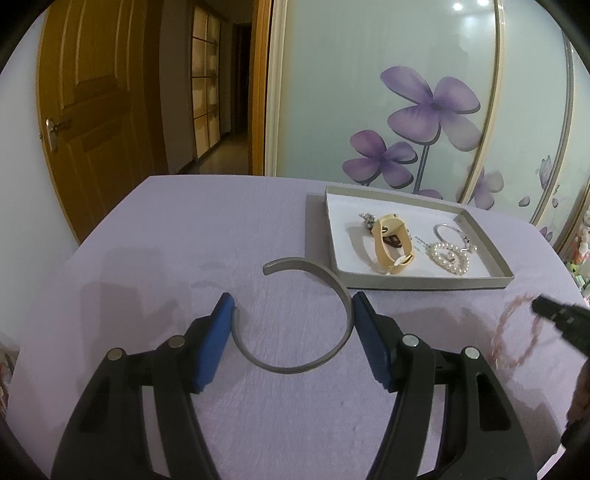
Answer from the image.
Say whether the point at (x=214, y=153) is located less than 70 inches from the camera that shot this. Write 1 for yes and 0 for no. 0
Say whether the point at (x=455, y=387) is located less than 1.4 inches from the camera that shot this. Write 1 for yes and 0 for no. 0
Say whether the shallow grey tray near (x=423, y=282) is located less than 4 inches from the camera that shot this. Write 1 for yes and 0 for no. 0
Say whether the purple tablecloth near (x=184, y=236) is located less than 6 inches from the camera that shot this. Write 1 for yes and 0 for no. 0
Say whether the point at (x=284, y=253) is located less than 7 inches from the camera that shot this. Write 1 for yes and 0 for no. 0
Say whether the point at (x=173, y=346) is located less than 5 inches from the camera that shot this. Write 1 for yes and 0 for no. 1
